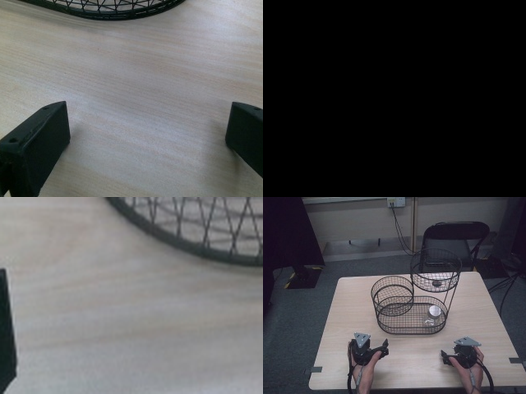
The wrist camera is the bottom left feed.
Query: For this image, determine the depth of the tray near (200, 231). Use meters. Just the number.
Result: 0.221
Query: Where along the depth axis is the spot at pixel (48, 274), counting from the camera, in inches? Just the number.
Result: 8.0
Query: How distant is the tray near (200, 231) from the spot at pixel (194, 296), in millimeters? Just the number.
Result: 39
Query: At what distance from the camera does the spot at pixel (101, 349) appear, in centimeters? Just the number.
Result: 18.4
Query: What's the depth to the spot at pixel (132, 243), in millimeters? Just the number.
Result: 217
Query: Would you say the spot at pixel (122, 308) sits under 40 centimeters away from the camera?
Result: Yes.
